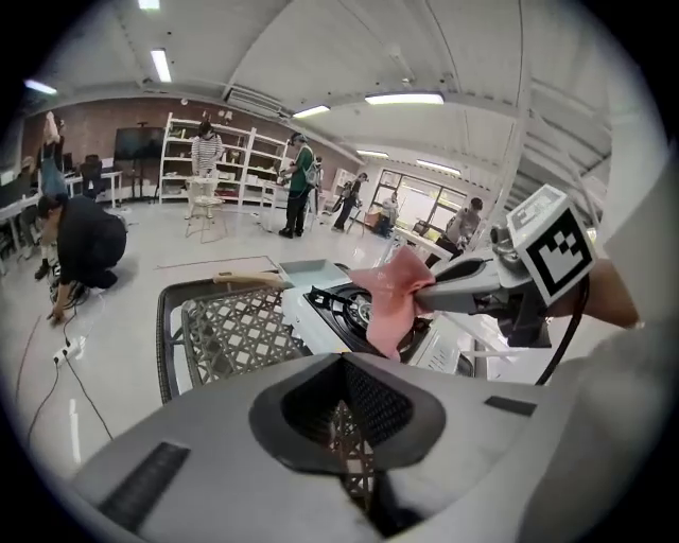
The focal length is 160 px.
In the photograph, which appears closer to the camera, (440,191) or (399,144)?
(399,144)

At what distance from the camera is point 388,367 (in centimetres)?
8.0

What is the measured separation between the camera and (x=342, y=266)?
0.683m

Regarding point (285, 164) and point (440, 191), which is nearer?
point (285, 164)

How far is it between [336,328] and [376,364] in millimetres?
180

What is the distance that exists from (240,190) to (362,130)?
371.5 cm

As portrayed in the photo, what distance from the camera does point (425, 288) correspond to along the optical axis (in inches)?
7.11

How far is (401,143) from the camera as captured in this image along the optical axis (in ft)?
11.871

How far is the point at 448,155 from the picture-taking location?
10.067 ft

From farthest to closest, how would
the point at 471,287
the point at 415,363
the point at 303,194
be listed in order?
the point at 303,194
the point at 415,363
the point at 471,287

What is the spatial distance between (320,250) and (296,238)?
1.817 ft

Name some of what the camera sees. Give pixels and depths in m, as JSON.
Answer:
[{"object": "cloth", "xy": [387, 307], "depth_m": 0.201}]

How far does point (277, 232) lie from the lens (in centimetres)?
265.7

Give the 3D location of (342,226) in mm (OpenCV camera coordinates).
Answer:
(48, -1225, 4152)

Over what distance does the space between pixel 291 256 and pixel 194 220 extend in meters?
1.933

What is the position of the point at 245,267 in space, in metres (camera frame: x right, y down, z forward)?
(-1.009, -0.048, 1.556)

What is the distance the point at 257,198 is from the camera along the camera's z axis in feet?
12.476

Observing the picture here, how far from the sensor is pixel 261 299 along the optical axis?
1.226 ft
